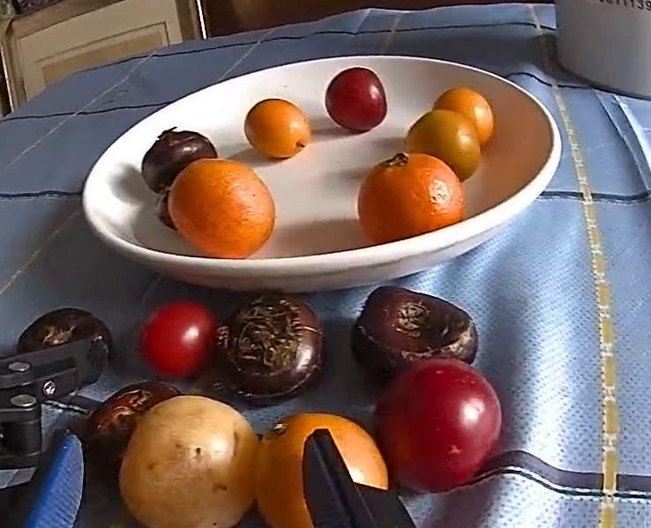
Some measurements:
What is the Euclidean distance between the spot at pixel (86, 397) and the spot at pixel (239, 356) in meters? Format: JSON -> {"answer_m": 0.074}
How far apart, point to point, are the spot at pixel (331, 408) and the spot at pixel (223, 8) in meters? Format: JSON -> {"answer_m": 1.224}
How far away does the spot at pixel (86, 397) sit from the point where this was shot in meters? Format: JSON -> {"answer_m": 0.204}
